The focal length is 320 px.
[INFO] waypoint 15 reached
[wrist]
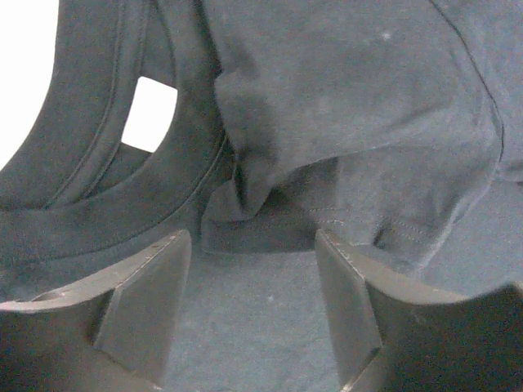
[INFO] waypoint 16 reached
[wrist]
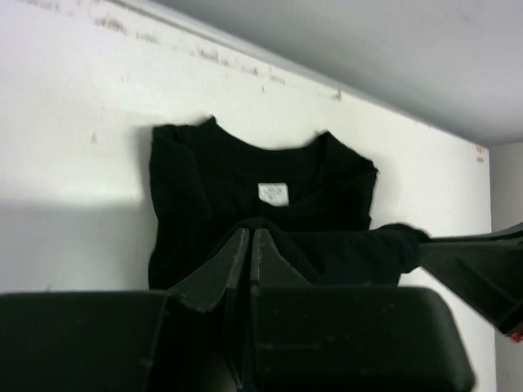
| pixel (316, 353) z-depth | 1.2 inches. |
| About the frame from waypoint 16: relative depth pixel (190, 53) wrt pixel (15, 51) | 2.6 inches. |
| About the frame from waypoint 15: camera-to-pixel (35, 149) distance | 5.5 inches. |
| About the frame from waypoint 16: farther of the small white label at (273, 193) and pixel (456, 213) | Pixel (456, 213). |
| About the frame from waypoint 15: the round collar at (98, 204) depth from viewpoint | 5.9 inches. |
